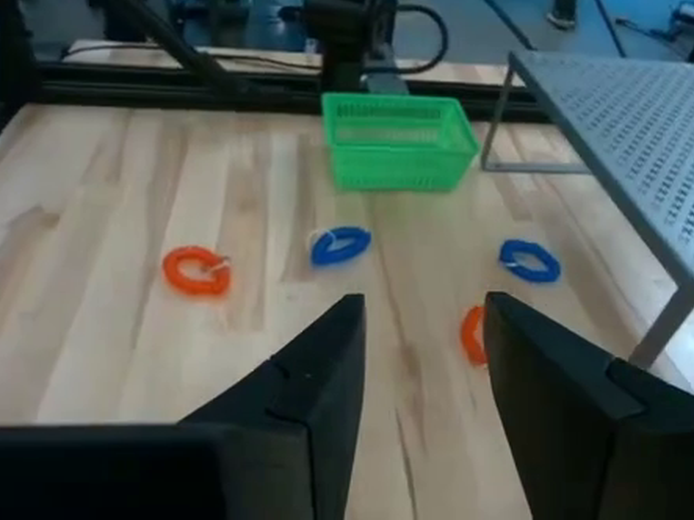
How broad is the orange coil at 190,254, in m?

I'd put it at 0.050 meters.

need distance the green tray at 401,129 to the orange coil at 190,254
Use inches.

About 11.2 inches.

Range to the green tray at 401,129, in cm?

The depth is 59.3 centimeters.

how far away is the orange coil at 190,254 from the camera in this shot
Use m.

Close to 0.419 meters.

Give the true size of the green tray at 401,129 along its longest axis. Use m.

Looks like 0.169 meters.

